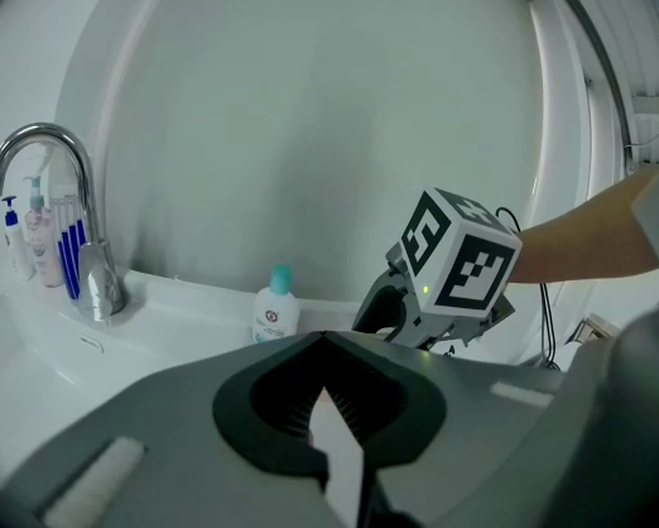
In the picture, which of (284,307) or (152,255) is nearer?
(284,307)

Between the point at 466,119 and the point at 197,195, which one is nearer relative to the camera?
the point at 197,195

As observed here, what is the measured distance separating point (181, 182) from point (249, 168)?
0.16 metres

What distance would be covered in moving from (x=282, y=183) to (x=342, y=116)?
0.672 ft

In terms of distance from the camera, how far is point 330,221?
0.44 metres

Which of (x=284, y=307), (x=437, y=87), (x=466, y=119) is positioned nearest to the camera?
(x=284, y=307)

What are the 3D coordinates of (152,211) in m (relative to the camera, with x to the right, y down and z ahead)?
(-0.414, -0.112, 0.336)

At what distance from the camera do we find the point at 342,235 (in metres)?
0.46

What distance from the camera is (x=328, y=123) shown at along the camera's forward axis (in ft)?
1.15

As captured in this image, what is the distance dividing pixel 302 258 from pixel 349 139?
298 mm

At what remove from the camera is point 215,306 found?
25.9 centimetres

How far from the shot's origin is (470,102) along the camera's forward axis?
38.3cm

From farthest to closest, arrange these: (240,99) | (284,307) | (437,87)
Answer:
(437,87)
(240,99)
(284,307)

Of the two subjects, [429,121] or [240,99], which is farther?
[429,121]

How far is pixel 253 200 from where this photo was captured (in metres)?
0.38

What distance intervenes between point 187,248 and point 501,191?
1.00 m

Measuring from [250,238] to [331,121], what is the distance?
0.32 metres

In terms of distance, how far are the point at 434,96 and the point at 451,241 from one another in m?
0.55

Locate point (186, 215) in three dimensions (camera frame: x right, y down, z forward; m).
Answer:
(-0.324, -0.103, 0.360)

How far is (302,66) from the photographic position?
0.939ft

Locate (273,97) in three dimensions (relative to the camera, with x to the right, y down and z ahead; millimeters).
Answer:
(-119, -347, 305)

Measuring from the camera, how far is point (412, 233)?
0.15 m

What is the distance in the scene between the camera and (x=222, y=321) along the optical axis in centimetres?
25.9
